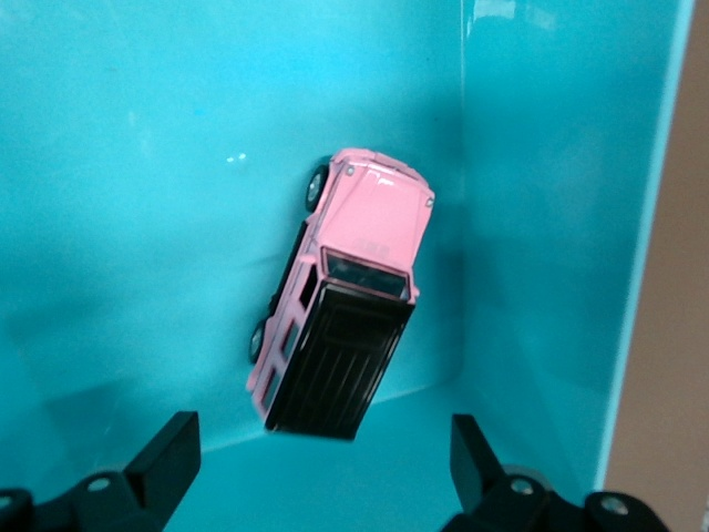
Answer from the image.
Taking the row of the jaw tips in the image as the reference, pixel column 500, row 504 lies below it.
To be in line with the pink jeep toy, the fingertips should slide 0.4 centimeters to the right.
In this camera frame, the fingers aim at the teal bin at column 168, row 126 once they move up.
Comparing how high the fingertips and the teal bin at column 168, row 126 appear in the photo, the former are lower.
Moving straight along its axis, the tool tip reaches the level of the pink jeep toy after 1.2 centimeters.
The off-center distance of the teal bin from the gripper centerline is 6.6 centimeters to the left.
